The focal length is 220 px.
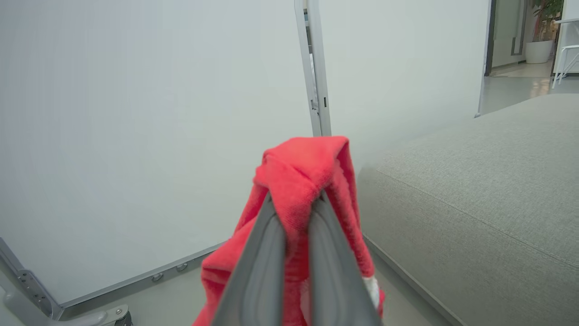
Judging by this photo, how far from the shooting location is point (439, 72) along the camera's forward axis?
976 millimetres

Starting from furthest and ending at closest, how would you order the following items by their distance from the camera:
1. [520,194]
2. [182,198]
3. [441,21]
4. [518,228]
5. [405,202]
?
[441,21] → [182,198] → [405,202] → [520,194] → [518,228]

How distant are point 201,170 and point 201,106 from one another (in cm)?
19.9

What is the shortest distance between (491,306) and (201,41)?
0.851m

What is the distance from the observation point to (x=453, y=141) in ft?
1.910

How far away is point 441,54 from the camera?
3.117ft

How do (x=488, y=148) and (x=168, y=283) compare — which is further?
(x=168, y=283)

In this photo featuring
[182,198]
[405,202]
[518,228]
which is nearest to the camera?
[518,228]

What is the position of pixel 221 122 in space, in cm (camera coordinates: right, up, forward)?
(-21.0, 10.7, 68.7)

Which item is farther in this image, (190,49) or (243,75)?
(243,75)

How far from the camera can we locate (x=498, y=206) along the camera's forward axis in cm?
36.1

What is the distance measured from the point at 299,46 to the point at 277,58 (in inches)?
3.45

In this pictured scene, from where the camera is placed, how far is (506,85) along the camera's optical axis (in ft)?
8.804

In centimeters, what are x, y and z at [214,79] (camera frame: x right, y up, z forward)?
(-22.1, 22.6, 64.6)

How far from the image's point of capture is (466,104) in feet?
3.642

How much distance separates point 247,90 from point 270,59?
123mm

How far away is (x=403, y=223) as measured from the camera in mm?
494

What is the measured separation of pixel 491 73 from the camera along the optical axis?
3.466m

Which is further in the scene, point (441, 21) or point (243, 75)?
point (441, 21)

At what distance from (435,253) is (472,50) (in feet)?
3.580

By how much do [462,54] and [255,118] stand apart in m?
1.028

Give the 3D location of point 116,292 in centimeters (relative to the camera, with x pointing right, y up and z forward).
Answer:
(-59.6, -46.8, 72.7)

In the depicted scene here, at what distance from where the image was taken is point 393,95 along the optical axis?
35.94 inches
